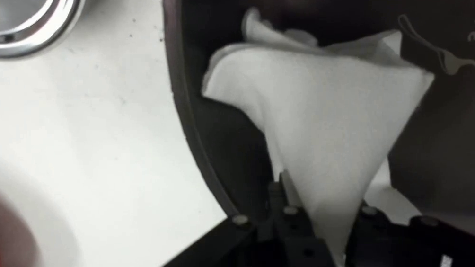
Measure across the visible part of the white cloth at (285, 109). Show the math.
True span ≈ 8.5 cm
Edge pixels: (206, 72), (386, 158)
Apparent span = √((386 - 206)² + (158 - 72)²) = 199 px
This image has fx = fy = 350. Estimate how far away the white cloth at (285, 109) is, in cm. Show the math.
Depth = focal length · true span / apparent span = 350 · 8.5 / 199 = 14.9 cm
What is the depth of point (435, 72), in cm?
17.9
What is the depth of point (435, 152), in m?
0.20
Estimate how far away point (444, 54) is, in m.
0.17
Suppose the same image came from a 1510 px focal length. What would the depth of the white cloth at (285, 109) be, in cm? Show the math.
Depth = focal length · true span / apparent span = 1510 · 8.5 / 199 = 64.5 cm
